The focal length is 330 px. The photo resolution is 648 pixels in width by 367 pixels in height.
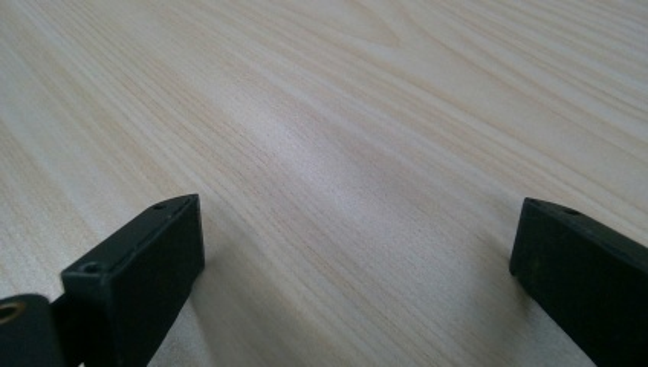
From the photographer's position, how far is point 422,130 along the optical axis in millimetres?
121

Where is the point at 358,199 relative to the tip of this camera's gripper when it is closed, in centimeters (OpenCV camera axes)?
(0.2, -0.1, -0.4)

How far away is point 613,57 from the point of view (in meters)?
0.14

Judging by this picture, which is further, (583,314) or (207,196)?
(207,196)

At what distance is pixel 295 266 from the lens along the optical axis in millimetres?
98

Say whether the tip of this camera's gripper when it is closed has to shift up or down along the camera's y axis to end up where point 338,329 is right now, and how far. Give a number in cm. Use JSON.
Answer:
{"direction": "down", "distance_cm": 3.3}

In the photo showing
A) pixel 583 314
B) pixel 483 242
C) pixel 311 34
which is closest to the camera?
pixel 583 314

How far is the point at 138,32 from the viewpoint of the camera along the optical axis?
144mm

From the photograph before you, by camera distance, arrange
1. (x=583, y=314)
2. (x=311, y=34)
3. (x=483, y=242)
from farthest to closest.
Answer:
(x=311, y=34), (x=483, y=242), (x=583, y=314)

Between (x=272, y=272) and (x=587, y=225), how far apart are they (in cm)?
7.7

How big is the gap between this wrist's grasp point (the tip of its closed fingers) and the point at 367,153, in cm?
1.8

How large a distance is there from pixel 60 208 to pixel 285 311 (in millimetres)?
81

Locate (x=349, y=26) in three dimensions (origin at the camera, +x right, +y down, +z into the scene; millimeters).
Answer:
(11, -69, 146)

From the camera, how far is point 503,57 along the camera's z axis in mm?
138

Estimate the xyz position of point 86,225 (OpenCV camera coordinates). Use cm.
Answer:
(-7.5, 1.3, 10.4)

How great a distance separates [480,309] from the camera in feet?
0.30

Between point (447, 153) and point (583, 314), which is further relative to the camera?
point (447, 153)

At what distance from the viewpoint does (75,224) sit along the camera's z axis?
0.343 feet

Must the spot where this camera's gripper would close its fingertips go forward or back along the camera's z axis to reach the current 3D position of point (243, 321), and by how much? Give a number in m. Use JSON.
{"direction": "back", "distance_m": 0.021}

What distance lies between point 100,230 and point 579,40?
0.658ft

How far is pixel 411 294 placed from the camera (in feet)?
0.31

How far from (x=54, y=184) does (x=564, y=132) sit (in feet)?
0.59

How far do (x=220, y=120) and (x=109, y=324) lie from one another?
8.6 centimetres

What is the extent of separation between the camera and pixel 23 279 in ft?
0.32

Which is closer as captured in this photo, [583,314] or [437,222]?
[583,314]

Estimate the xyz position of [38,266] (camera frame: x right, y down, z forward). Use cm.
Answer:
(-8.5, 2.5, 9.8)

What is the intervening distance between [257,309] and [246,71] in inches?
3.60
